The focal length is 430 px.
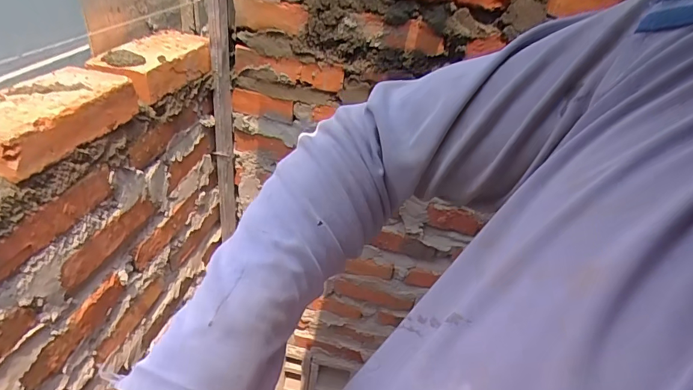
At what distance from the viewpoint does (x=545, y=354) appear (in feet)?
0.535

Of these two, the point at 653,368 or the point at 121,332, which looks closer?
the point at 653,368

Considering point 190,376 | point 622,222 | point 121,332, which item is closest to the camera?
point 622,222

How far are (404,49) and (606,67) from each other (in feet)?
1.647

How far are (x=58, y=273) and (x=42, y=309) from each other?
4.0cm

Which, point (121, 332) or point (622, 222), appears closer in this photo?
point (622, 222)

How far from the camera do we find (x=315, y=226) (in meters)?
0.270

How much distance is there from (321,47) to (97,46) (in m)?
0.316

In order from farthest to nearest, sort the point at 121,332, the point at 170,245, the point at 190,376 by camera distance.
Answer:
the point at 170,245 → the point at 121,332 → the point at 190,376

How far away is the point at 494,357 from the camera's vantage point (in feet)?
0.594

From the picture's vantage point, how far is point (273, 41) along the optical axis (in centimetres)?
67.5

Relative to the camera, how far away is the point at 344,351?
1073 millimetres

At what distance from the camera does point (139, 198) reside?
58.3 cm

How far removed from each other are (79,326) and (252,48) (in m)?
0.466

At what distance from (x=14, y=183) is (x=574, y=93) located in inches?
18.31

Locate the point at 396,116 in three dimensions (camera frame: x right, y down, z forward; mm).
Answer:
(33, -53, 294)

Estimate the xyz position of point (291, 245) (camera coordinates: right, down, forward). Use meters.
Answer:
(-0.034, 0.031, 0.259)

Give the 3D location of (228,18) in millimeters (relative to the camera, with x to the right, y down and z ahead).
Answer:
(-180, -268, 658)

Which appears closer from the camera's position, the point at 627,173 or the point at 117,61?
the point at 627,173

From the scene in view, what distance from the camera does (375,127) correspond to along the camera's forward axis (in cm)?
29.8

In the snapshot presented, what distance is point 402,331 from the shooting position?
0.846 ft

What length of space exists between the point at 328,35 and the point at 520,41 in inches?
18.19

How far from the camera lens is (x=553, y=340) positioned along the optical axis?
0.162m
